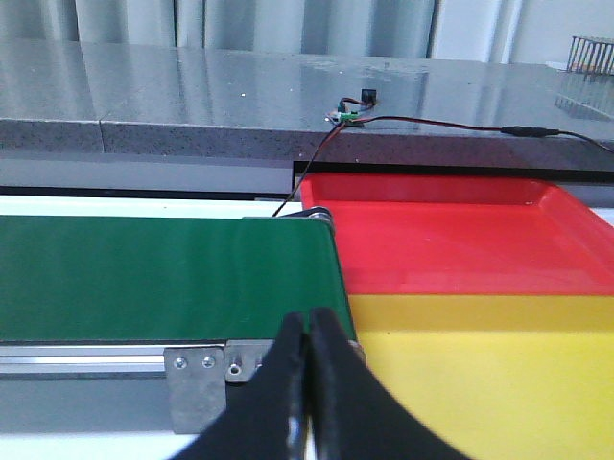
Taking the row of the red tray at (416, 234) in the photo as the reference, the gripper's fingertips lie below it.
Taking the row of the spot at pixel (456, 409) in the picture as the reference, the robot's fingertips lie above it.
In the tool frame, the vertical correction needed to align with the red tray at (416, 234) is 13.1 cm down.
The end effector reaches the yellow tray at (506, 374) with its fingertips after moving 14.5 cm right, 15.5 cm down and 18.3 cm forward.
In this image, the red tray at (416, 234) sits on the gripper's right.
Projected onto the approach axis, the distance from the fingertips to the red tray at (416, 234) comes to 39.1 cm.
